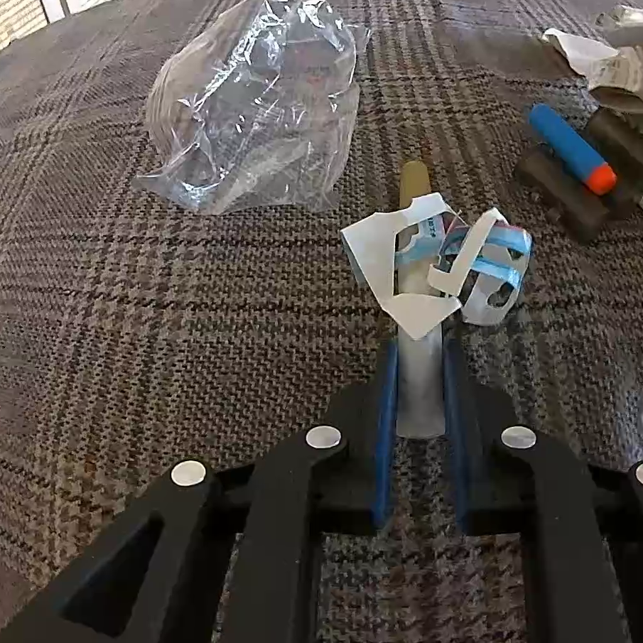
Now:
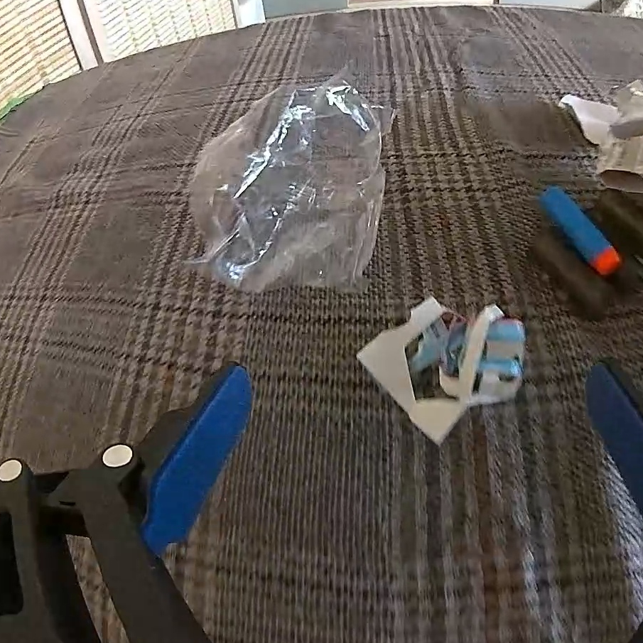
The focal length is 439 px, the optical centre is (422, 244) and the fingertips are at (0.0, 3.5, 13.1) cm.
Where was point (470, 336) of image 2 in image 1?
[468, 236]
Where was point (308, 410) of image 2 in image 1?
[272, 341]
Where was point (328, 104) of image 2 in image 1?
[300, 23]
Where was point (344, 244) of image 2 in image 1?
[314, 159]
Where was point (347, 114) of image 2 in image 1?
[320, 33]
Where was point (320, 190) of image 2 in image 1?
[288, 110]
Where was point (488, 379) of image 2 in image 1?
[480, 296]
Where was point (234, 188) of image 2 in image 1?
[194, 99]
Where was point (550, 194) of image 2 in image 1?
[538, 110]
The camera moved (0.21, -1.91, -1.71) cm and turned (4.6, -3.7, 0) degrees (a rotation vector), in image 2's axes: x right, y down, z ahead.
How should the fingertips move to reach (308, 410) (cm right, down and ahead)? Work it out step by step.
In image 1: (272, 341)
Lens distortion: too large to triangulate
Depth ≈ 14.6 cm
Right of the camera ≈ -4.1 cm
Down from the camera ≈ 6.0 cm
From the fingertips = (right, down, depth) − fingertips = (-4.1, 6.0, 14.6) − (0.0, 3.5, 13.1) = (-4.1, 2.5, 1.5) cm
Is that point where the fingertips would close? no
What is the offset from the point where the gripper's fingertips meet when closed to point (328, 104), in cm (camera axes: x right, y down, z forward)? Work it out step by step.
In image 1: (300, 23)
Lens distortion: too large to triangulate
Depth ≈ 19.0 cm
Right of the camera ≈ -4.3 cm
Down from the camera ≈ -6.4 cm
From the fingertips = (right, down, depth) − fingertips = (-4.3, -6.4, 19.0) − (0.0, 3.5, 13.1) = (-4.3, -9.9, 5.9) cm
Is that point where the fingertips would close? no
